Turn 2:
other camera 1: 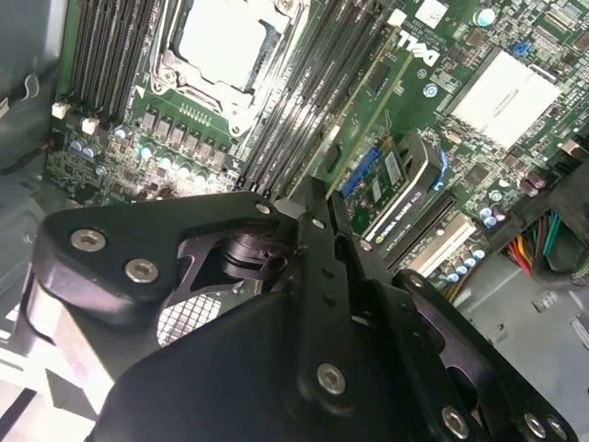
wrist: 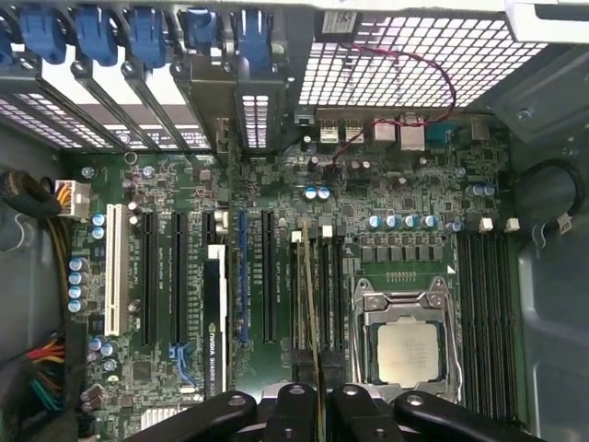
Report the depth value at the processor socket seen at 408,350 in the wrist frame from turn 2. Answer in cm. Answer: About 25.3 centimetres.
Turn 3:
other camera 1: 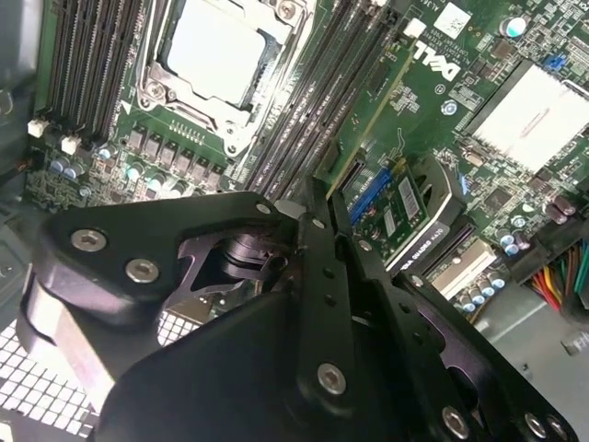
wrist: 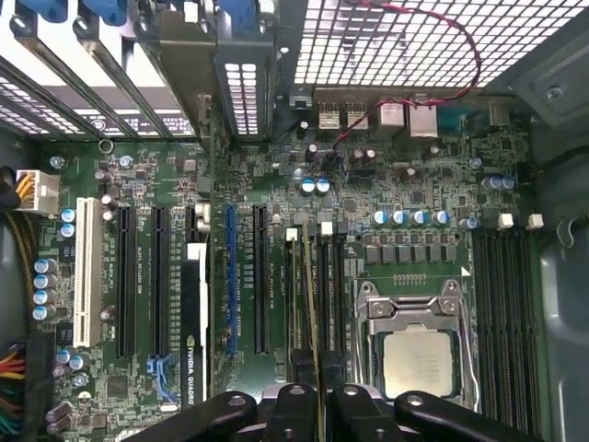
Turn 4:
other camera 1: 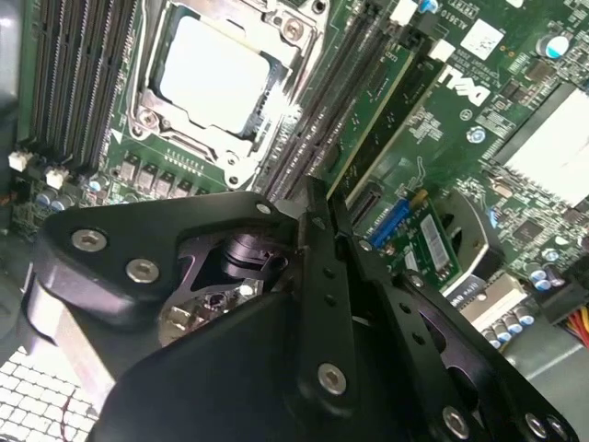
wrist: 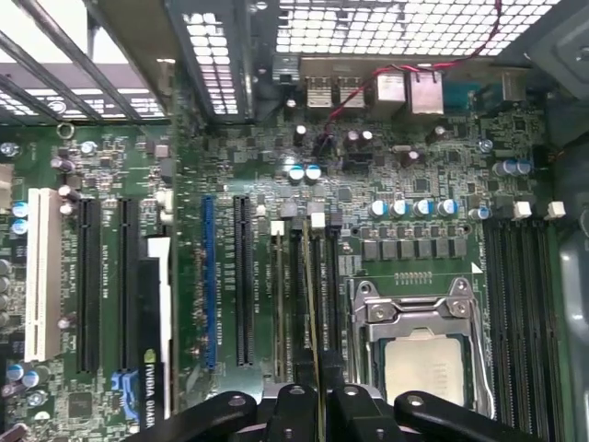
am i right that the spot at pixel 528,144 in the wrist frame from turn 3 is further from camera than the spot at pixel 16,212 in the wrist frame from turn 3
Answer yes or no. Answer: Yes.
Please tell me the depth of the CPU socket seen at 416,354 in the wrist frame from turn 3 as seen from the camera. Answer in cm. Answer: About 22.5 centimetres.
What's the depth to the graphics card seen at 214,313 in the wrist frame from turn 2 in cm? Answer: About 18.5 centimetres.
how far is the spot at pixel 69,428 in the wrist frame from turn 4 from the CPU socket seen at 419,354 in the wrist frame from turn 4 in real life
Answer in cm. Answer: About 18.8 centimetres.
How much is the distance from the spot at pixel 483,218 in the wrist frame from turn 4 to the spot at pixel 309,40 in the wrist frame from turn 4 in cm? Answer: About 13.5 centimetres.
